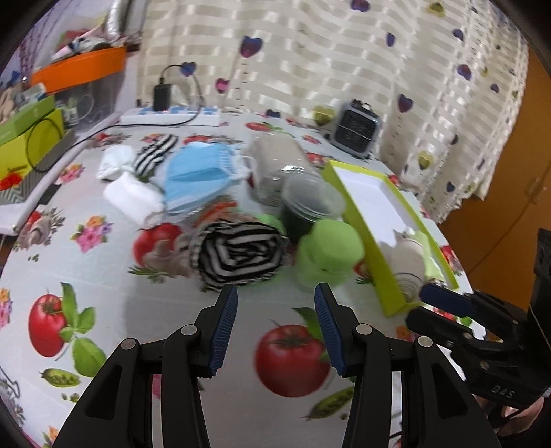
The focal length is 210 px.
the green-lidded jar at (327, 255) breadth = 0.056 m
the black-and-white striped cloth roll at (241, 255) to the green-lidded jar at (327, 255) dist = 0.072 m
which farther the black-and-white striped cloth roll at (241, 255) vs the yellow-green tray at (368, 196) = the yellow-green tray
